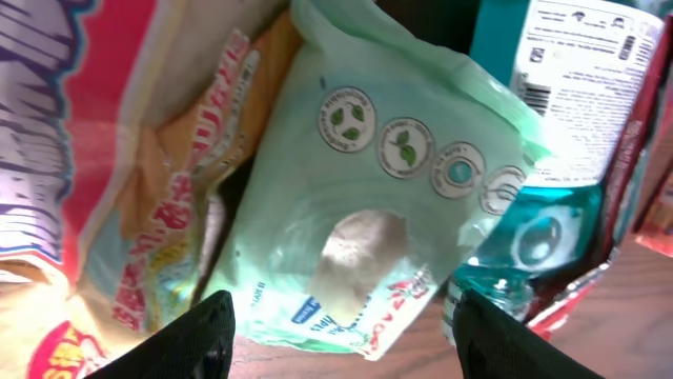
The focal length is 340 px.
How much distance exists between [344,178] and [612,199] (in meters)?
0.125

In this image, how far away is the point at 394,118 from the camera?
0.082 metres

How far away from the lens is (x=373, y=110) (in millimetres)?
82

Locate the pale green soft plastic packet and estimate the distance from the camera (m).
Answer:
[369, 211], 0.087 m

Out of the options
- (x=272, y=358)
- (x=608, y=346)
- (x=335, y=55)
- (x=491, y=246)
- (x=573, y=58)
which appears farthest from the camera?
(x=608, y=346)

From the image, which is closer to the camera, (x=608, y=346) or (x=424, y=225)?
(x=424, y=225)

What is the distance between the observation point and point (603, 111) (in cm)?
11.3

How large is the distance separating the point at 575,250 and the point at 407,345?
95 mm

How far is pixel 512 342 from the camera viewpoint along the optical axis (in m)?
0.065

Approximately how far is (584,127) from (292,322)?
11.5 cm

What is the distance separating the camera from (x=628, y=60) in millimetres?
105

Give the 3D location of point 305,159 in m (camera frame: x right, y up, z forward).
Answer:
(-0.008, 0.008, 0.085)

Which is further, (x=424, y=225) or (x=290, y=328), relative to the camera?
(x=290, y=328)

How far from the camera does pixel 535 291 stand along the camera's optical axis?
141 millimetres

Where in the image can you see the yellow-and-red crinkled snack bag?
(115, 190)

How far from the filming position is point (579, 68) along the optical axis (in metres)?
0.103

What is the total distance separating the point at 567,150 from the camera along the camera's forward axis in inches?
4.43

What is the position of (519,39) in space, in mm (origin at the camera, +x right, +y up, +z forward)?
(51, 42, 95)
